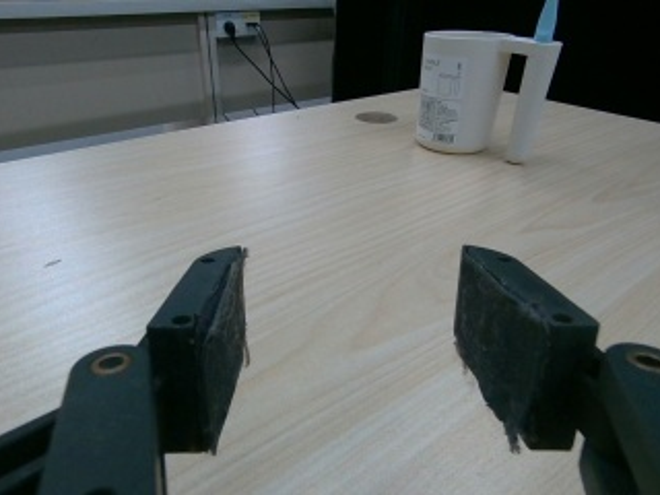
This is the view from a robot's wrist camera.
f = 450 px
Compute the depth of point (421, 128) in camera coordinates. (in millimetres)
417 millimetres
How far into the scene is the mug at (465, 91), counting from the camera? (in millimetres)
379 millimetres
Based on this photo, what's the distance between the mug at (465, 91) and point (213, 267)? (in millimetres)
347 millimetres
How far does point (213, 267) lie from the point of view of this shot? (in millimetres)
90 millimetres
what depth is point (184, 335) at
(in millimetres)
68 millimetres
